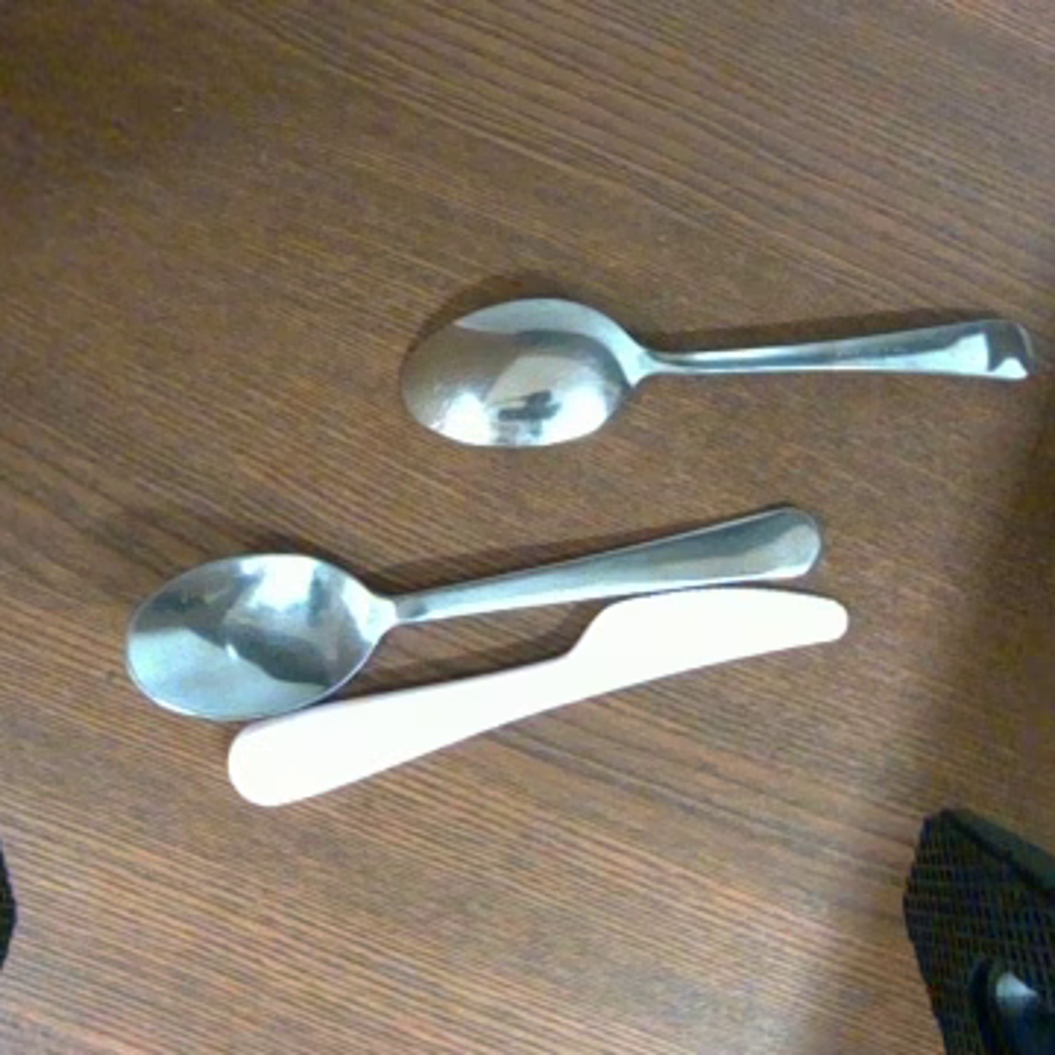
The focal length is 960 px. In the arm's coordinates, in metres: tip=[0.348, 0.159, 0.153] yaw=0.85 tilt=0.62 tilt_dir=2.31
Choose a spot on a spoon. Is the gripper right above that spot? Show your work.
Spoon: at (259, 631)
Where the gripper would land: (414, 753)
Offset right in the picture: about -0.040 m
Offset up in the picture: about 0.032 m
Picture right, in the arm's axes = (cos(yaw), sin(yaw)) = (cos(0.85), sin(0.85)) = (0.660, 0.751)
Picture up, in the arm's axes = (-sin(yaw), cos(yaw)) = (-0.751, 0.660)
Move = offset right * picture right + offset up * picture up = -0.040 * (0.660, 0.751) + 0.032 * (-0.751, 0.660) = (-0.050, -0.009) m
New position = tip + move = (0.348, 0.159) + (-0.050, -0.009) = (0.298, 0.150) m
Distance to move = sqrt((-0.050)^2 + (-0.009)^2) = 0.051 m
Lined up (within 0.02 m)? 0.051 >= 0.02, so no
